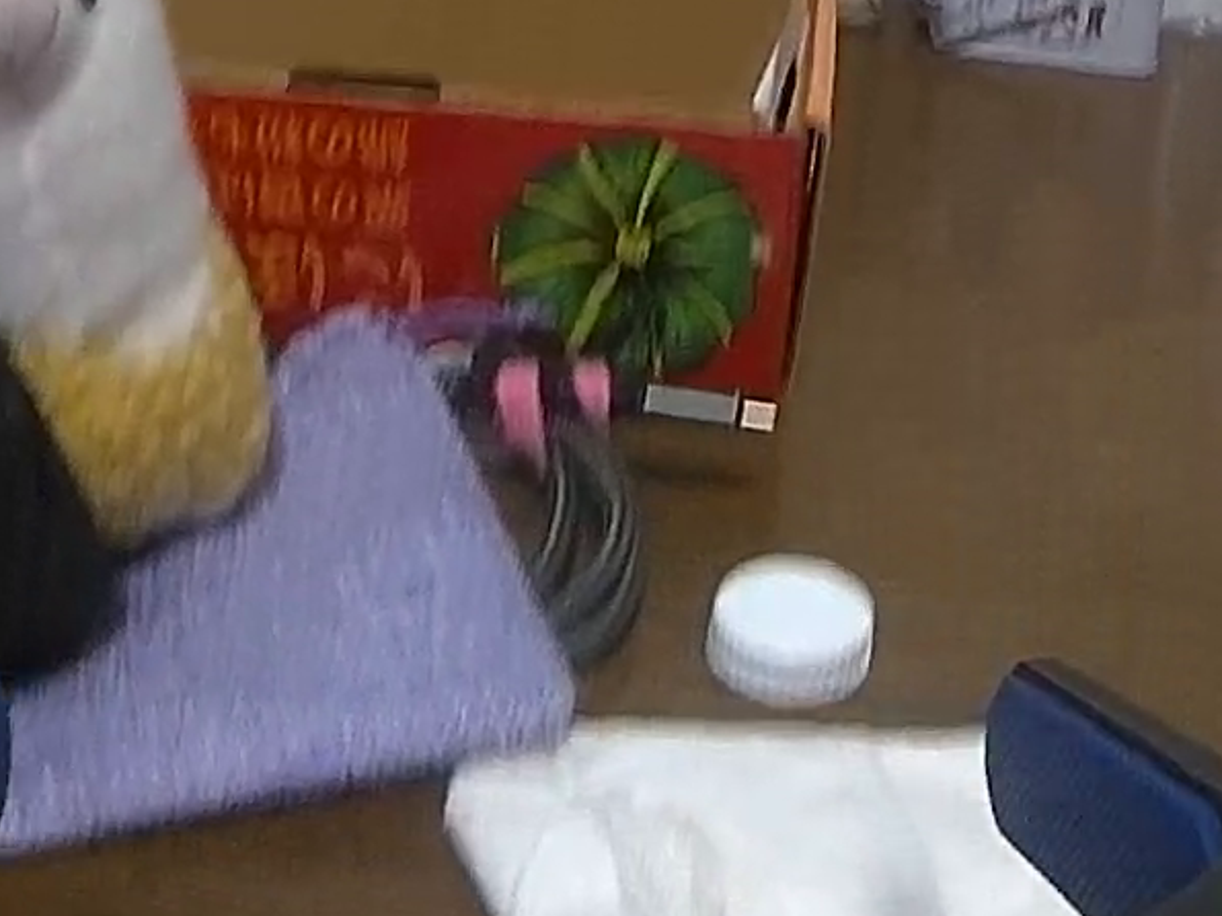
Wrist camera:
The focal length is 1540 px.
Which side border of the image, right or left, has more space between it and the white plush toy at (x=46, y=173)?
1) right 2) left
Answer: 1) right
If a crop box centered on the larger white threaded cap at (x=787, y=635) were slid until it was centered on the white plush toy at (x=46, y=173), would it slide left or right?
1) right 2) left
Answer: 2) left
